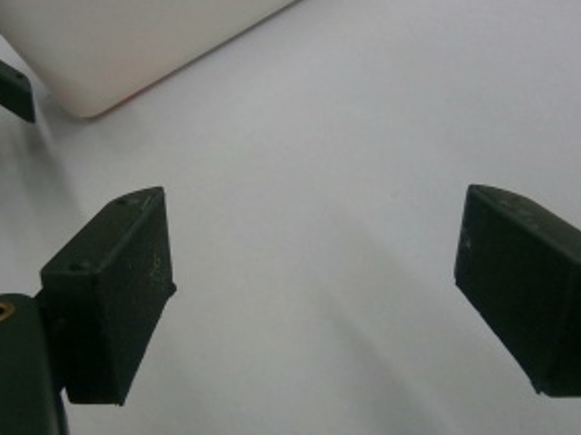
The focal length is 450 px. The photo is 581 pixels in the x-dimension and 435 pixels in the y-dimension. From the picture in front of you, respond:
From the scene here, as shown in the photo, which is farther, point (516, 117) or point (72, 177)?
point (72, 177)

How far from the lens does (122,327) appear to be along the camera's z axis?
0.254ft

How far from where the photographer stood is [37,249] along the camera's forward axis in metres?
0.240

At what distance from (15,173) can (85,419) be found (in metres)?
0.182

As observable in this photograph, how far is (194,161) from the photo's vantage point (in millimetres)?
257

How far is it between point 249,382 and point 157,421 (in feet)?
0.127

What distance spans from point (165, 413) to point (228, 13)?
0.256 m

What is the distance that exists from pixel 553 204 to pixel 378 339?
3.79 inches

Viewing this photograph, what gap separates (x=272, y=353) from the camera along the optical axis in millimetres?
177

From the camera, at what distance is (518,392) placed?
0.150m

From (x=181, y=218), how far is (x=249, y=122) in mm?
75

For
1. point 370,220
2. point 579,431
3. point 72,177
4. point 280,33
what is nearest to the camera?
point 579,431

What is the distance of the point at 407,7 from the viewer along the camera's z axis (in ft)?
1.003

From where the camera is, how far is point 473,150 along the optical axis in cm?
21.8

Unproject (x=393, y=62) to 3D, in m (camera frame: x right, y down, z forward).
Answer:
(0.062, -0.094, 0.273)

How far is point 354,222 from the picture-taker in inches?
8.16

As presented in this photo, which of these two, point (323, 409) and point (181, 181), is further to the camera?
point (181, 181)

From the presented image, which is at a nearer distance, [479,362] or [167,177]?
[479,362]

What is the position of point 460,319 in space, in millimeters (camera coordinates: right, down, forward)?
(65, 39, 170)

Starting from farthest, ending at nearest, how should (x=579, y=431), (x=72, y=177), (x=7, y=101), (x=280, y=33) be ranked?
(x=280, y=33)
(x=72, y=177)
(x=7, y=101)
(x=579, y=431)

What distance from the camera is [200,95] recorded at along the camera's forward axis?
29.5 cm

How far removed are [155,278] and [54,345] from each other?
0.027 m

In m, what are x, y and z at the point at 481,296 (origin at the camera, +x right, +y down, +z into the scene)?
(0.042, 0.017, 0.098)
